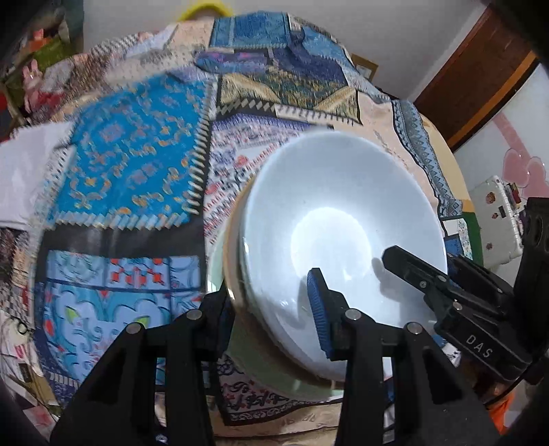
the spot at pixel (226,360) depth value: 131 mm.
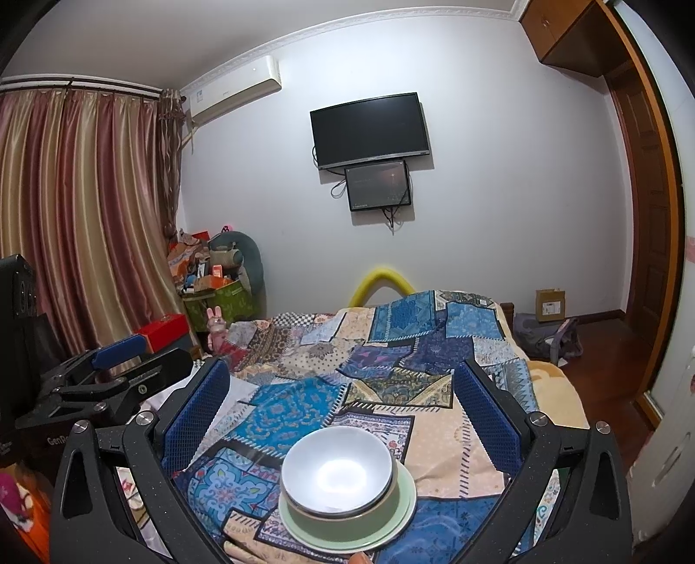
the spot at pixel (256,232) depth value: 1977 mm.
